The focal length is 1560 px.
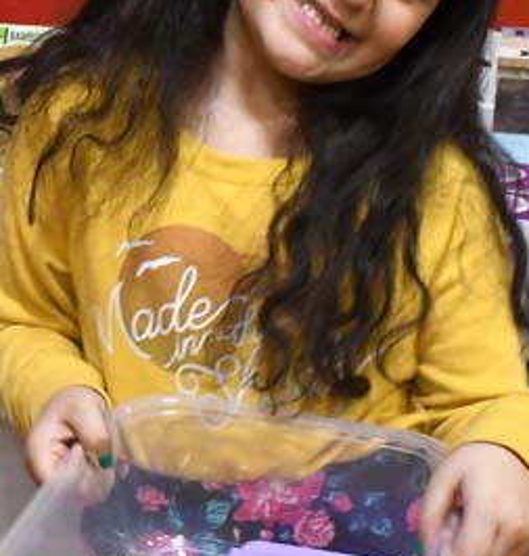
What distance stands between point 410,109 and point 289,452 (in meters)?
0.24

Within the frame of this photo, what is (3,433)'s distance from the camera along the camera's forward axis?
3.99ft

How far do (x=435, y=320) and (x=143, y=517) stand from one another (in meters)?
0.23

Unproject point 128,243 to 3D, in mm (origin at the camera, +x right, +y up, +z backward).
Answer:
(-89, 22, -1031)

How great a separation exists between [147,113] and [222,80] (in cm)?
6

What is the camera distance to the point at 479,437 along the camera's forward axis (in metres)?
0.95

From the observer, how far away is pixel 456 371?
1.00m

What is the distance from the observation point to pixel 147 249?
40.4 inches

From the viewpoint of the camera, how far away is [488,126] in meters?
1.18

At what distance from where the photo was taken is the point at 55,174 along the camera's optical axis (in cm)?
107

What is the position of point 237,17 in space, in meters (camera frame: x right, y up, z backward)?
(-0.02, 0.18, -1.08)

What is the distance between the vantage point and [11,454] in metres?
1.22

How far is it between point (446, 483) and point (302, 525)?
0.12 meters

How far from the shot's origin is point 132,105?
107cm

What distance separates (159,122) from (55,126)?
0.08 m

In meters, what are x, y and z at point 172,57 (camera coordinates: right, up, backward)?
(-0.06, 0.15, -1.08)

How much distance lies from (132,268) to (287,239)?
0.11 metres

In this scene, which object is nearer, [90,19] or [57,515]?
[57,515]

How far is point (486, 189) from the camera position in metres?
1.04
